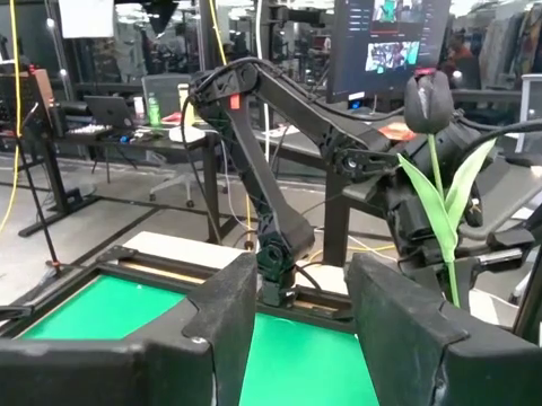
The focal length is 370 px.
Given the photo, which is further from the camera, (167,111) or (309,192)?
(309,192)

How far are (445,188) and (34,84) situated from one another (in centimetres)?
243.0

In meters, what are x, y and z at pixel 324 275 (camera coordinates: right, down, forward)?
(0.103, 0.141, 0.707)

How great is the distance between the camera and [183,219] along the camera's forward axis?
3.00 metres

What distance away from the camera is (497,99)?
125.01 inches

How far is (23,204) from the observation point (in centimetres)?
327.0

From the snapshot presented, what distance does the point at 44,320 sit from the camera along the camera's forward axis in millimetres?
604

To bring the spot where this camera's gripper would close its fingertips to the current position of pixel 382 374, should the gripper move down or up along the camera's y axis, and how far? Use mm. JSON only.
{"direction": "down", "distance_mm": 21}

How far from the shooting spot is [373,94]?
109.5 centimetres

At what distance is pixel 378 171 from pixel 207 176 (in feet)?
6.78

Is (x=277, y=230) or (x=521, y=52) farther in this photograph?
(x=521, y=52)

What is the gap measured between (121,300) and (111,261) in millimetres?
129

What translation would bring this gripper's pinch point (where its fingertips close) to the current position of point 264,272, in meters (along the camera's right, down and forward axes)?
(-0.021, 0.090, 0.473)

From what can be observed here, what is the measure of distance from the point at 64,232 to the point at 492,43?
3907mm

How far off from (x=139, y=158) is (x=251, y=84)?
3.85 metres

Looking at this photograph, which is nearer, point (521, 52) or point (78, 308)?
point (78, 308)

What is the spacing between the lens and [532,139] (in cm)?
184.8

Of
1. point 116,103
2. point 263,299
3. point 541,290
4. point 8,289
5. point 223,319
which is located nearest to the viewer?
point 223,319

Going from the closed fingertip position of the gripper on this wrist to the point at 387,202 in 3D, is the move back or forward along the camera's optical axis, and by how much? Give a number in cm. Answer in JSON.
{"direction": "forward", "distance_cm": 31.3}

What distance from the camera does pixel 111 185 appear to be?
3614 mm

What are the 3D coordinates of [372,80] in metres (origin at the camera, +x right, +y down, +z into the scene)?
(0.294, -0.357, 1.067)

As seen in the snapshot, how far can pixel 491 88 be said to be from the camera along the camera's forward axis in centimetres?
329.5

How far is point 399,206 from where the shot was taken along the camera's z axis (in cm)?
40.2

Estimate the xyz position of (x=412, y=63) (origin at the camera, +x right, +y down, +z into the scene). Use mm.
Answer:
(467, -460, 1204)

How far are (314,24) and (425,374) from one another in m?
1.28

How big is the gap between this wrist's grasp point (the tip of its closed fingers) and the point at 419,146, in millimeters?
319

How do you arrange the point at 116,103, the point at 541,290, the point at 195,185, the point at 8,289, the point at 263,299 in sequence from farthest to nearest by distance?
the point at 195,185 → the point at 116,103 → the point at 8,289 → the point at 263,299 → the point at 541,290
